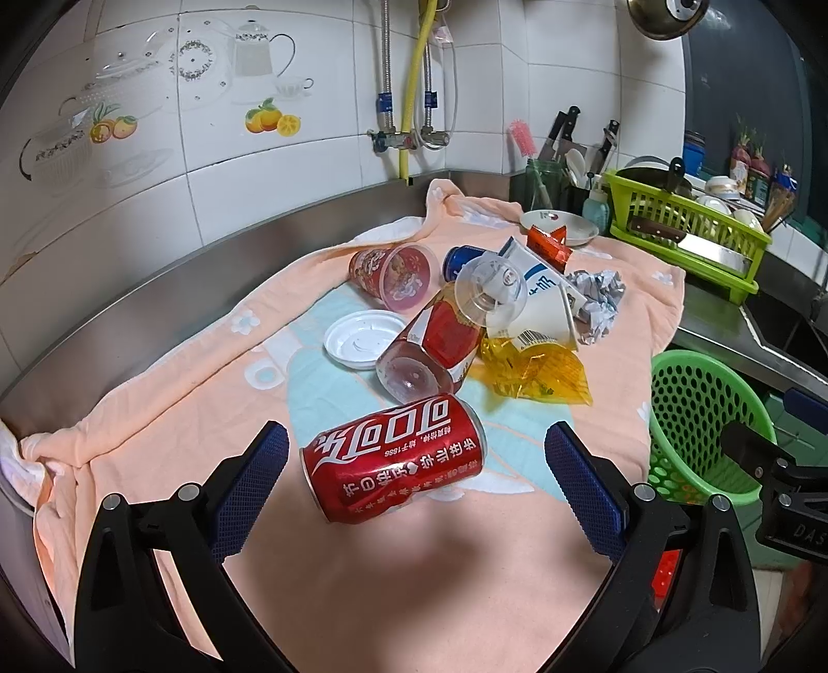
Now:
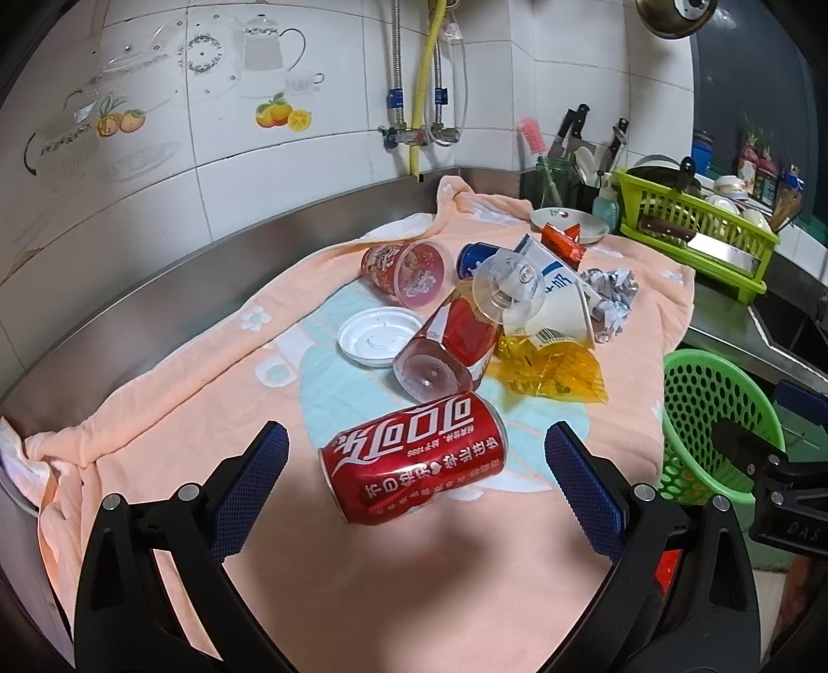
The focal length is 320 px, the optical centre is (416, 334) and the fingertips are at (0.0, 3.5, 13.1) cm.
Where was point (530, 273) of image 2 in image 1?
[513, 275]
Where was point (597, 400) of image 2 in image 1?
[582, 402]
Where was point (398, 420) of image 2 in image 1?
[377, 421]
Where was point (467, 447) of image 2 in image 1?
[444, 447]
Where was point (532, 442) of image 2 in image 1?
[516, 443]
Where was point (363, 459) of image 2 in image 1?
[341, 458]
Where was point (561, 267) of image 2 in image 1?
[545, 269]
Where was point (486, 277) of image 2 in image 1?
[470, 279]
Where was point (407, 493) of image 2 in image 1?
[384, 492]
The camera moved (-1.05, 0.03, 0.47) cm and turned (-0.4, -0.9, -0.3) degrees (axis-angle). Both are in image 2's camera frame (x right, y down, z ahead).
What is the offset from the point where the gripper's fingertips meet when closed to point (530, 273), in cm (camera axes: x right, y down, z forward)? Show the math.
In image 1: (513, 275)
Lens distortion: too large to triangulate
Depth by eye ≈ 31.2 cm
Right of the camera ≈ 11.7 cm
Down from the camera ≈ -6.3 cm
Offset = (right, down, depth) - fingertips = (11.7, -6.3, 31.2) - (0.0, 3.5, 13.1) = (11.7, -9.8, 18.1) cm
Between the fingers? no
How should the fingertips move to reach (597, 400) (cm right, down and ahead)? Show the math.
In image 1: (582, 402)
Lens distortion: too large to triangulate
Depth by eye ≈ 26.1 cm
Right of the camera ≈ 17.0 cm
Down from the camera ≈ 6.2 cm
Offset = (right, down, depth) - fingertips = (17.0, 6.2, 26.1) - (0.0, 3.5, 13.1) = (17.0, 2.7, 13.0) cm
Between the fingers? no
